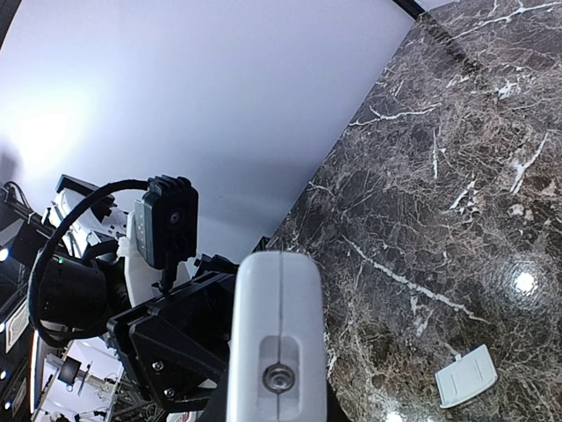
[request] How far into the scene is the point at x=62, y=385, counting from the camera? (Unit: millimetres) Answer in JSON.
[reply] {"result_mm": 2353}
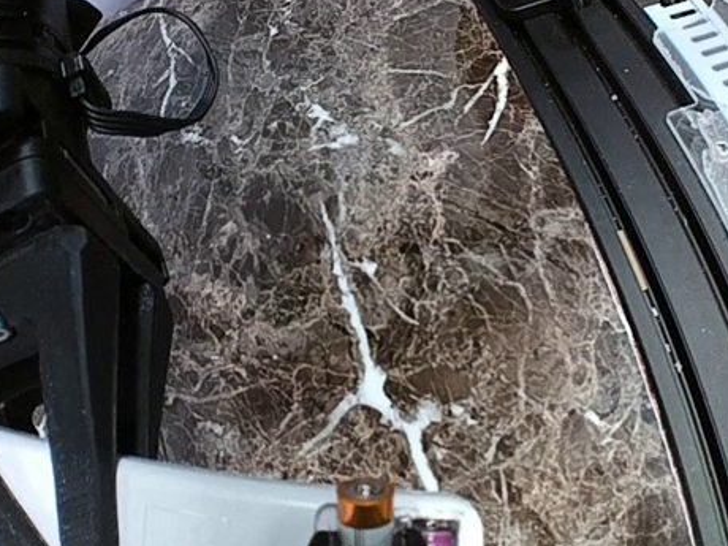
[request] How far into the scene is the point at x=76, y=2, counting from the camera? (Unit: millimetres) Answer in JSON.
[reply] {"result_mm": 166}
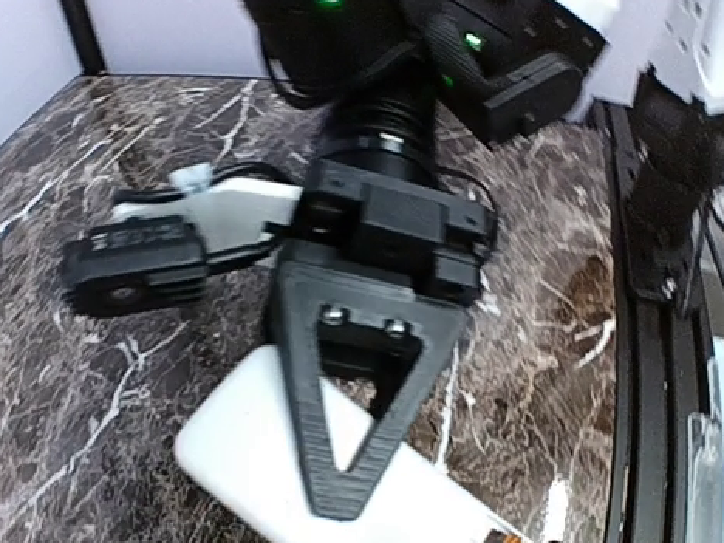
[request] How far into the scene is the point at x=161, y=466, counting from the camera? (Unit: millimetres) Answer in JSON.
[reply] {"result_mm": 300}
